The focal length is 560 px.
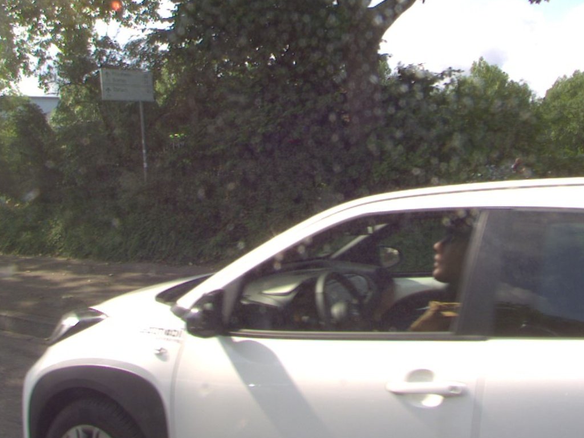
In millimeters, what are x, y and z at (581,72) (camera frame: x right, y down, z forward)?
(29217, -14218, 55988)

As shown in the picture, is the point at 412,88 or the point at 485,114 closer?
the point at 485,114

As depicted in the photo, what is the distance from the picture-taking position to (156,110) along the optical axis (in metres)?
10.5

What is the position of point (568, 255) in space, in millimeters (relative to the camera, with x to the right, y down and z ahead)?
(1018, 130, 2081)

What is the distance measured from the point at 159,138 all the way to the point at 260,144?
4049 millimetres

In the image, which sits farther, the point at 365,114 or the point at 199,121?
the point at 199,121

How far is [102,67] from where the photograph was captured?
11.1 meters

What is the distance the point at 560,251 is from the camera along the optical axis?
2.05 m

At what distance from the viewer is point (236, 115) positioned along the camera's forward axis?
9.08m

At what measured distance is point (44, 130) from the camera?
1286 centimetres

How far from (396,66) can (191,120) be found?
4079mm

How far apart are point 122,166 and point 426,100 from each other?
655 centimetres

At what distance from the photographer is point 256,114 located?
29.2 ft

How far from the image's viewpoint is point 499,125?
23.2 feet

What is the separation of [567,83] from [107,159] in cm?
4777

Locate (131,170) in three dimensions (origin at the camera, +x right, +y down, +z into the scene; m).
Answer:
(-3.08, -0.90, 10.69)

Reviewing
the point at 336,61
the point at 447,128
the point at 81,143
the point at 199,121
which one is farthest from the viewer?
the point at 81,143

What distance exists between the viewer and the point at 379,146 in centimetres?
826

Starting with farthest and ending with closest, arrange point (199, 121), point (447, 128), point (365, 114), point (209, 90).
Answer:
point (209, 90) > point (199, 121) > point (365, 114) > point (447, 128)

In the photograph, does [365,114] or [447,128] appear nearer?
[447,128]

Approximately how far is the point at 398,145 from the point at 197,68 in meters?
5.12

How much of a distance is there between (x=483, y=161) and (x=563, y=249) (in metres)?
6.01

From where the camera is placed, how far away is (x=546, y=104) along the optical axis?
162 feet
